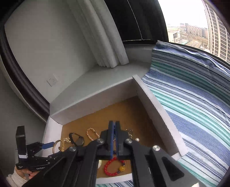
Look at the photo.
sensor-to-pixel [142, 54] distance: 51 cm
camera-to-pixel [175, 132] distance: 14 cm
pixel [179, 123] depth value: 23 cm
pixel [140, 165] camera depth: 5 cm
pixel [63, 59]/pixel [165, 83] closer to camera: pixel [165, 83]
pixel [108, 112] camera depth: 37 cm
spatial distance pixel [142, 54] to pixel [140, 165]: 60 cm
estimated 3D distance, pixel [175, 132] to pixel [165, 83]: 29 cm
